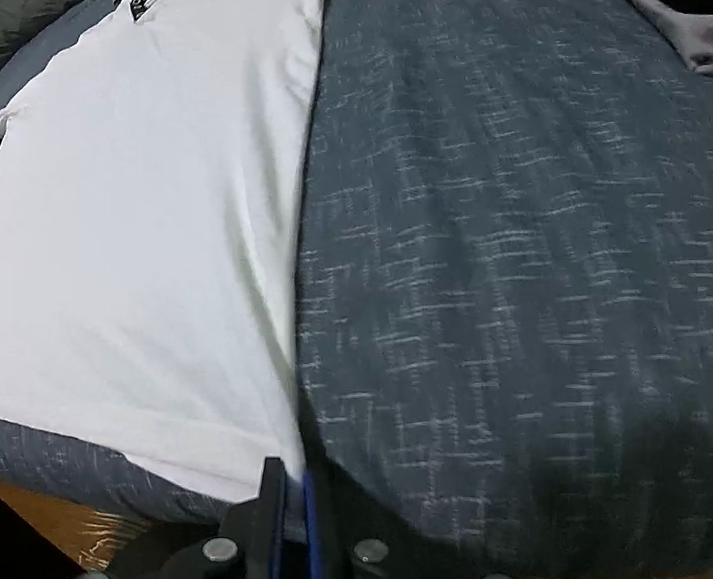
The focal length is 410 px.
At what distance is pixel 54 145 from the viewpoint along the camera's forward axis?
0.303m

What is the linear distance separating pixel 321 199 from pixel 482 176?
0.060 m

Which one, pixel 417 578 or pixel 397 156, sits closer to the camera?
pixel 417 578

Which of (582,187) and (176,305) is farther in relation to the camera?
(176,305)

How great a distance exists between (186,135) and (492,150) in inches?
6.60

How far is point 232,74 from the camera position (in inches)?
9.21

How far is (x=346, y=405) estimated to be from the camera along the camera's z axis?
0.113m

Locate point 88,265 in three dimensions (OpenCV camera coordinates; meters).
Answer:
(-0.145, -0.019, 0.189)

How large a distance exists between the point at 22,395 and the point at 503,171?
25.9 centimetres

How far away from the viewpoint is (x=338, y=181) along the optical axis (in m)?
0.155

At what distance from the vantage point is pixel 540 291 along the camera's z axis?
10.8 cm

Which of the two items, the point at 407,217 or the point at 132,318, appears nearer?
the point at 407,217

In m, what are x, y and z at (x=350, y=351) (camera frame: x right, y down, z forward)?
(-0.002, 0.018, 0.119)

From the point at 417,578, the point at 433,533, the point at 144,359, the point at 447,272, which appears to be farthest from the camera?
the point at 144,359

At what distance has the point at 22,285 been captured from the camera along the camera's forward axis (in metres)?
0.212

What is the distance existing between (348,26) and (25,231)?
28.6 cm

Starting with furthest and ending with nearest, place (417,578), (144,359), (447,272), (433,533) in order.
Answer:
(144,359) → (447,272) → (433,533) → (417,578)

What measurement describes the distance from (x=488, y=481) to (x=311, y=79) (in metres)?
0.206

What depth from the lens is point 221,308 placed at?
0.139 meters

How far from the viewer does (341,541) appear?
0.080m

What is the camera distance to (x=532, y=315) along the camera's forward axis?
0.105m

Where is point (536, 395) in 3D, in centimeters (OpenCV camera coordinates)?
(4.7, 2.5, 9.5)

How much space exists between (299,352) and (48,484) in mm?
156
